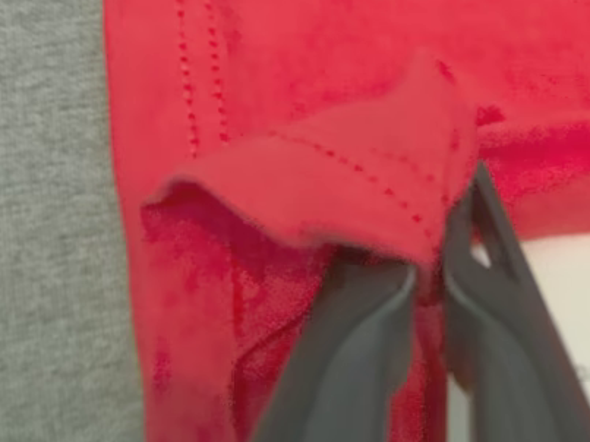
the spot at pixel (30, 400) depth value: 10.8 cm
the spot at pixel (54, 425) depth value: 10.8 cm
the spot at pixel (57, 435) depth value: 10.8 cm
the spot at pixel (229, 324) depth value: 10.7 cm
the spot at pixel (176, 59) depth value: 11.7 cm
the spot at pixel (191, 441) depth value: 10.5 cm
